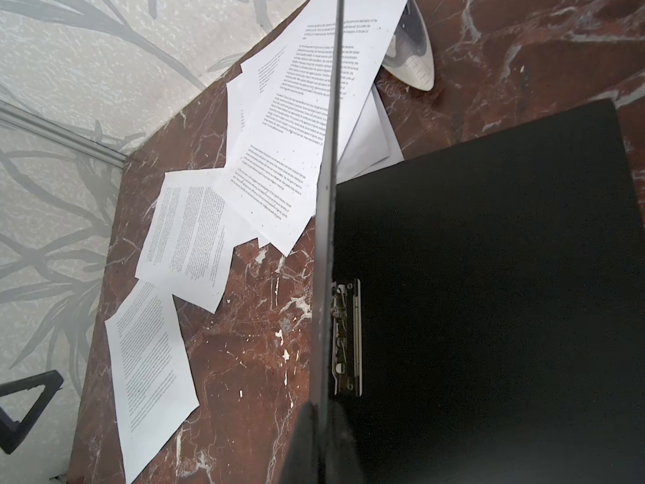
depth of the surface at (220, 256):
18 inches
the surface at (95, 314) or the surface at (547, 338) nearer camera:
The surface at (547, 338)
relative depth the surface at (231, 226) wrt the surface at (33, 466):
-7 inches
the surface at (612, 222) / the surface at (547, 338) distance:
3 inches
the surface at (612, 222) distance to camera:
8 inches
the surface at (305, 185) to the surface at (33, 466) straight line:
32 inches
